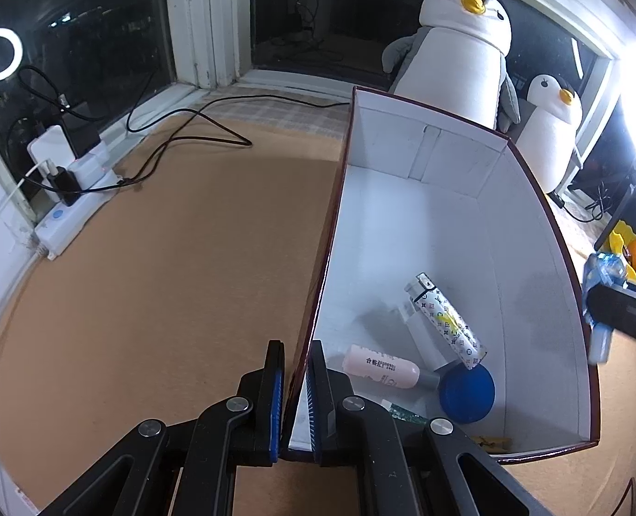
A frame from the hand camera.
- the blue round lid at x=467, y=394 distance from lens: 7.0 inches
- the point at x=476, y=355 depth (from camera): 7.0 inches
- more distant: the patterned lighter at x=449, y=320 or the point at x=390, y=295: the point at x=390, y=295
- the pink tube at x=381, y=368 depth from viewpoint: 7.1 inches
- the point at x=135, y=96 depth (from camera): 14.2 inches
- the point at x=462, y=102 minus the point at x=100, y=147 depth: 2.1 inches
